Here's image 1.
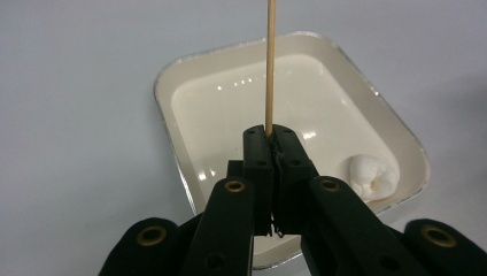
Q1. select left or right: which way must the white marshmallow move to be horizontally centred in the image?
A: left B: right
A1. A: left

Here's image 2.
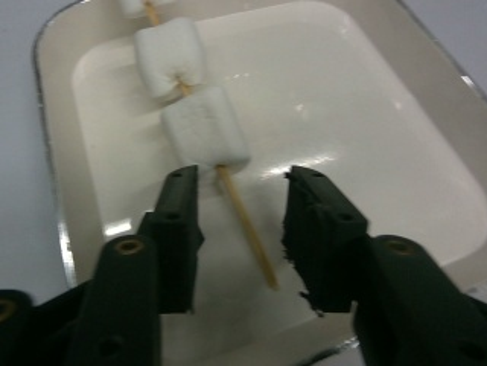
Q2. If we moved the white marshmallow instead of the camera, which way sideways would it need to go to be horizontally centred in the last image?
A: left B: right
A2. B: right

